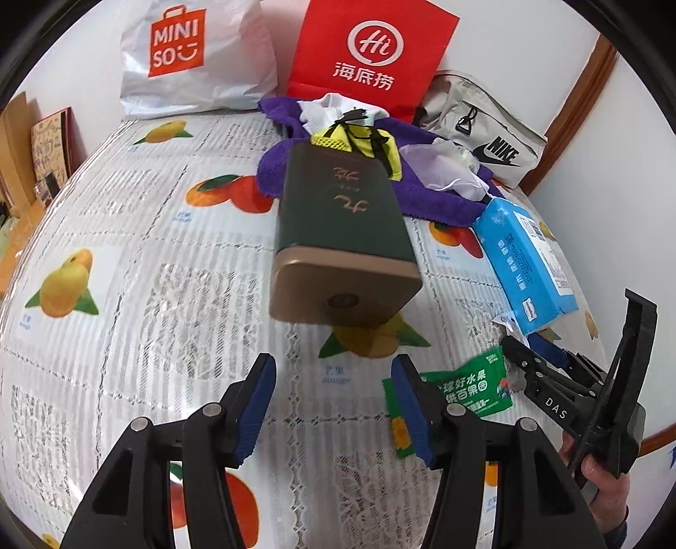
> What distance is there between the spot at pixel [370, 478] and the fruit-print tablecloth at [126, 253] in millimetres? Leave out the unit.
230
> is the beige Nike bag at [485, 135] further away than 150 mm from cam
yes
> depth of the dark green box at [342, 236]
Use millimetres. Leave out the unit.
130
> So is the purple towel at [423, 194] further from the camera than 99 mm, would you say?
yes
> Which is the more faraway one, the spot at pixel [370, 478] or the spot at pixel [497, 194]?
spot at pixel [497, 194]
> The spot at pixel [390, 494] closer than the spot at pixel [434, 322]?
yes
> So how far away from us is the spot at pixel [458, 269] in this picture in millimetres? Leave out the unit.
244
